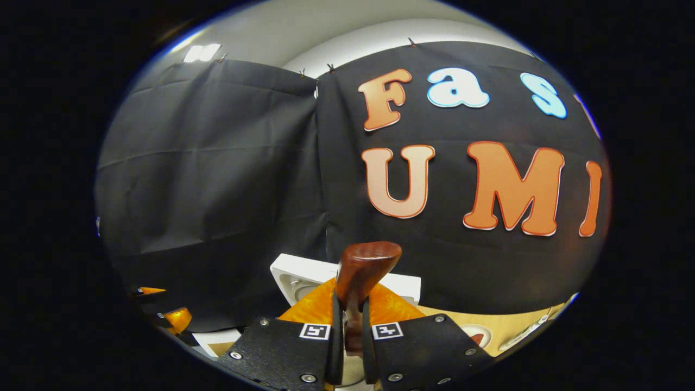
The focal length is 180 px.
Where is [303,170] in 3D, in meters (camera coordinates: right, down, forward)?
(-0.260, -0.184, 0.960)

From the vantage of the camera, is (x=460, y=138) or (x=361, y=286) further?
(x=460, y=138)

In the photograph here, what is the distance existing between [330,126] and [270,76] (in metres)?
0.539

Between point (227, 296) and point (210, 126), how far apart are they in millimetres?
892

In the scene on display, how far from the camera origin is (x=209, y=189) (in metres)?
0.542

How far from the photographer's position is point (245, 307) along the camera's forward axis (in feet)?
1.979

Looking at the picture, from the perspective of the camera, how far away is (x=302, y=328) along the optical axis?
0.200ft

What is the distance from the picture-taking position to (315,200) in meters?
1.019

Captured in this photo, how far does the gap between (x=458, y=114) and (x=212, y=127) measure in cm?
97.6

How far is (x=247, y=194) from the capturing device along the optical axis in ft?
2.256

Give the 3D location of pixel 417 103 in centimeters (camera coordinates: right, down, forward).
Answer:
(26.5, -42.0, 54.2)

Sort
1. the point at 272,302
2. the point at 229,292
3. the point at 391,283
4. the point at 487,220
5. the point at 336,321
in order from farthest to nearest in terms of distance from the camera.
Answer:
1. the point at 272,302
2. the point at 229,292
3. the point at 487,220
4. the point at 391,283
5. the point at 336,321

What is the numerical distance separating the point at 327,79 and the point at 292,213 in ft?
3.183

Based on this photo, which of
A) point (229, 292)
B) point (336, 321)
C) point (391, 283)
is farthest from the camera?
point (229, 292)

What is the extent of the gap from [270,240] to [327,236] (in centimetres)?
34.1

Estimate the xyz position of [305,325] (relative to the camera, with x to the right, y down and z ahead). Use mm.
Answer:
(-22, 72, 64)

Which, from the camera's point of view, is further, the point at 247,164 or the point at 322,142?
the point at 322,142

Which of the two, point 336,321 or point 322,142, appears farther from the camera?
point 322,142

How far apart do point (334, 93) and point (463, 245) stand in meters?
1.054

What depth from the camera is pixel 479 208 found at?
456 mm

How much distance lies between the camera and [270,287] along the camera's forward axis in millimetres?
768

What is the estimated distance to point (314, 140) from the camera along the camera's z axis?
3.261 feet

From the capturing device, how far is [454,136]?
0.480 m
